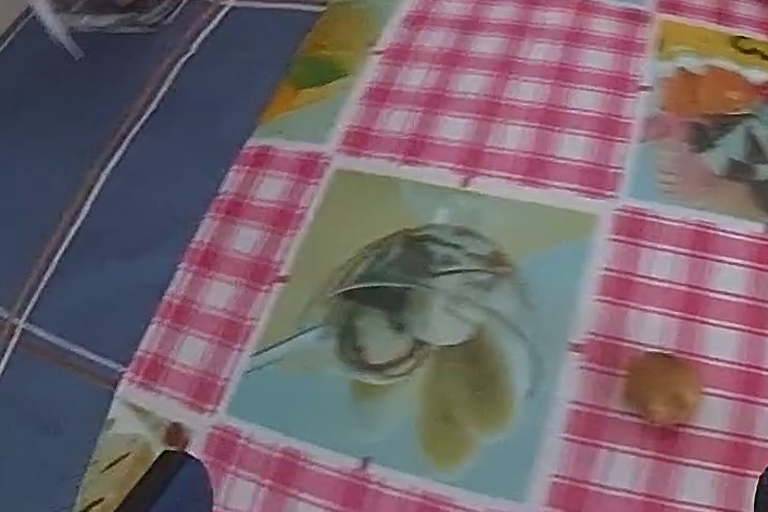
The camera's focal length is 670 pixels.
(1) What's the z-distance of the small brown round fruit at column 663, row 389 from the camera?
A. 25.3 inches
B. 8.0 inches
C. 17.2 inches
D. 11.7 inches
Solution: B. 8.0 inches
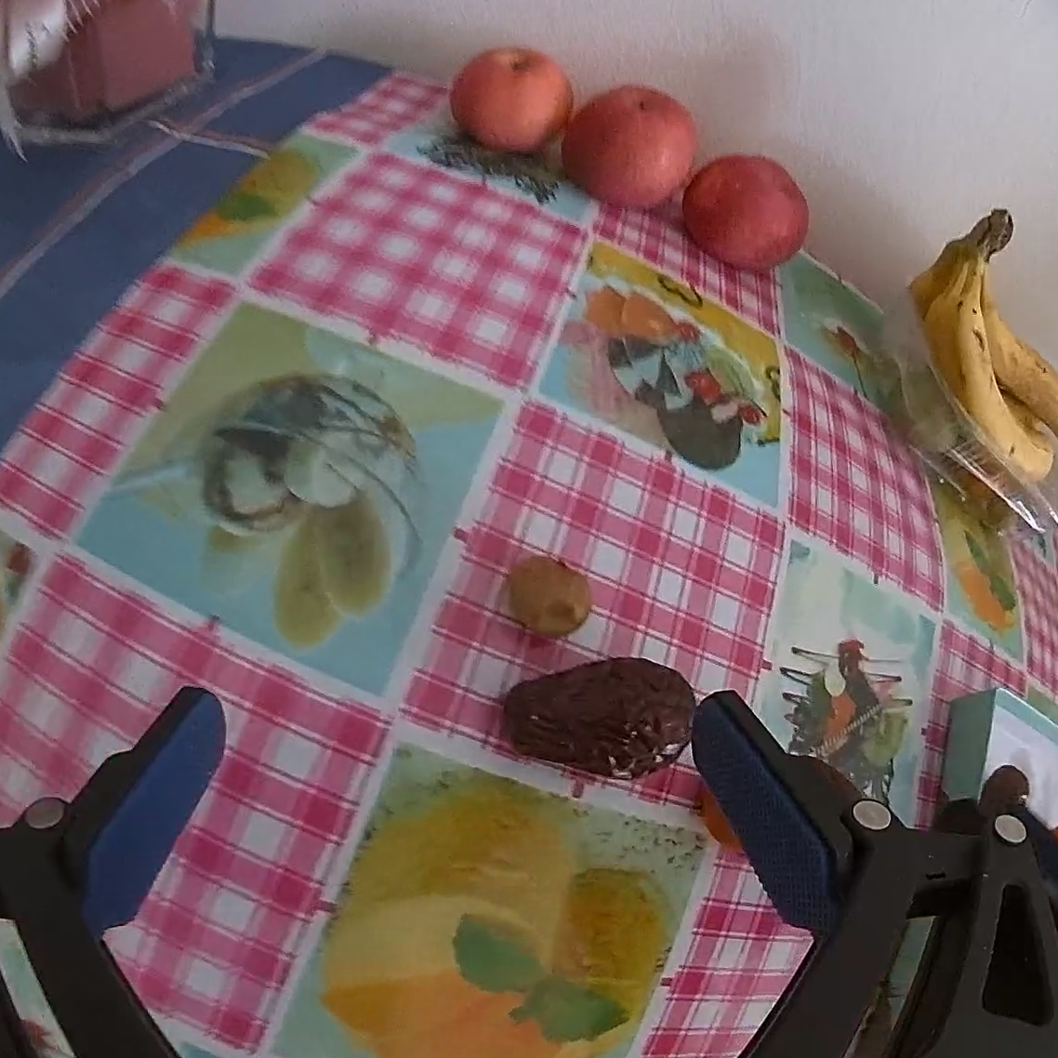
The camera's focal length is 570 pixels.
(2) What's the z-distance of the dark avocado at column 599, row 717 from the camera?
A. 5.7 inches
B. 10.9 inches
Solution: A. 5.7 inches
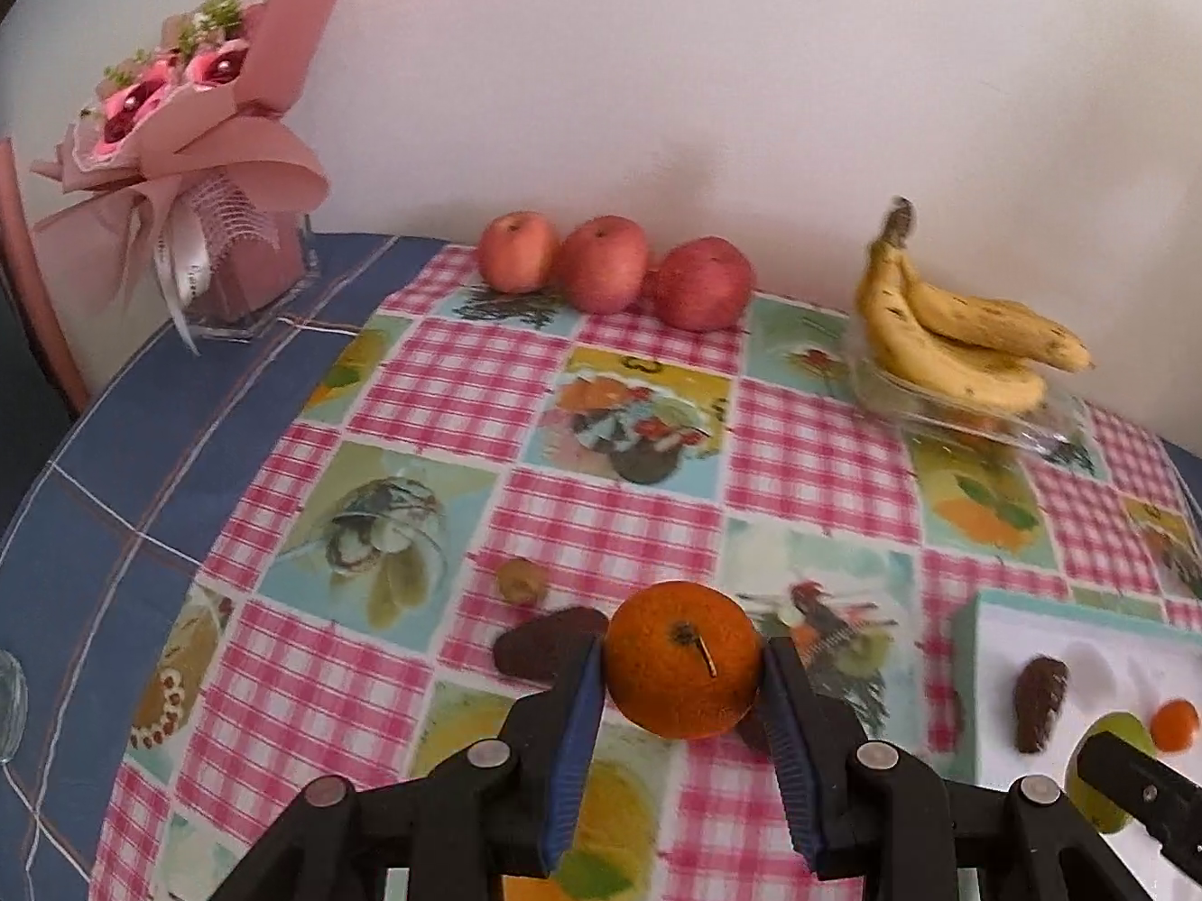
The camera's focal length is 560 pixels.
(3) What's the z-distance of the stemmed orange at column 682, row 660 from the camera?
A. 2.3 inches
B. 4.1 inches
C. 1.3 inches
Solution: B. 4.1 inches
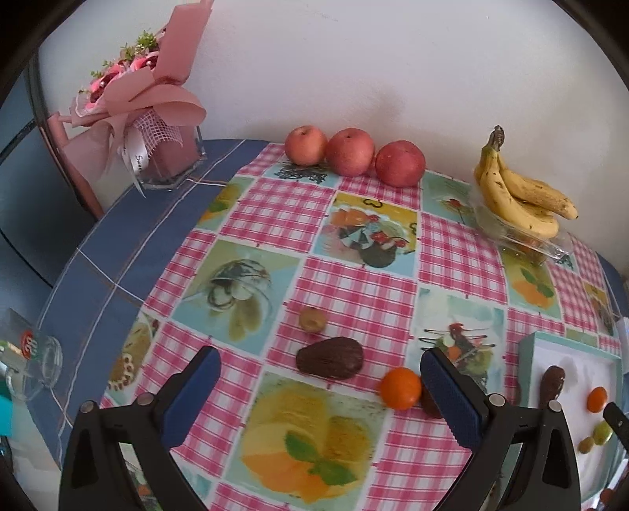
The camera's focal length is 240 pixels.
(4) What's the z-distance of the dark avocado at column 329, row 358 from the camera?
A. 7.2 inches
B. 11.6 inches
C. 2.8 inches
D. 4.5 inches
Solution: A. 7.2 inches
